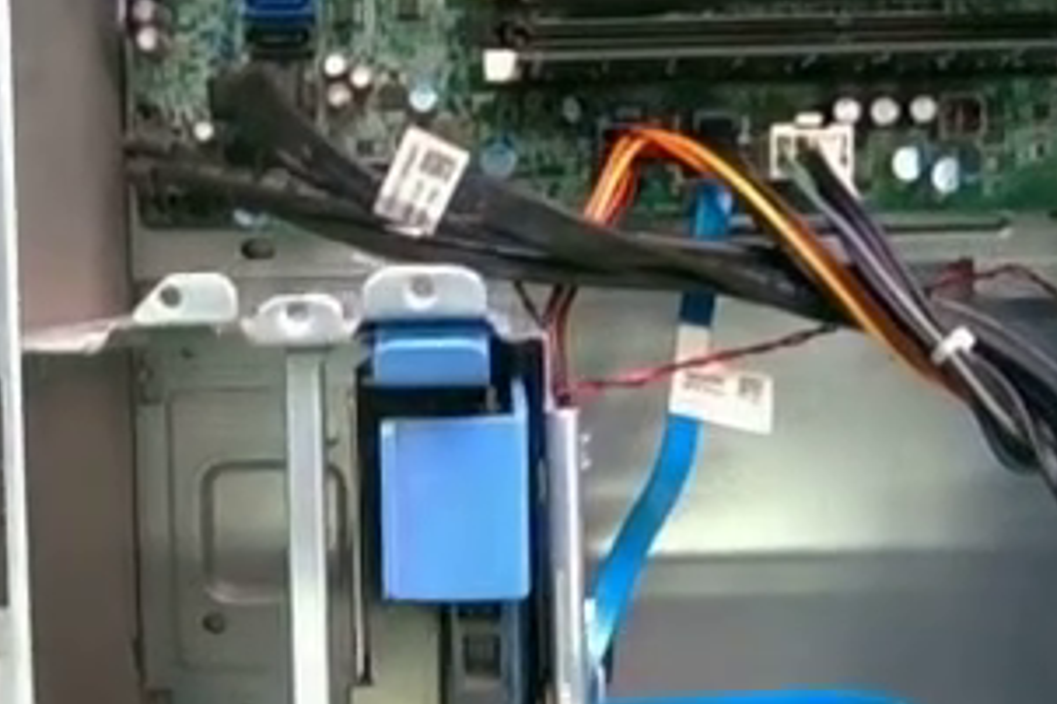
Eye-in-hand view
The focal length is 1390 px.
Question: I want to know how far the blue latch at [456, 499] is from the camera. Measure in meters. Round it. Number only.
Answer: 0.20

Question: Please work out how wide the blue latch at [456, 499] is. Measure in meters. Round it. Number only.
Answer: 0.02

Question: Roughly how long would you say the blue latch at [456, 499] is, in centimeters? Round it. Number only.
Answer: 4

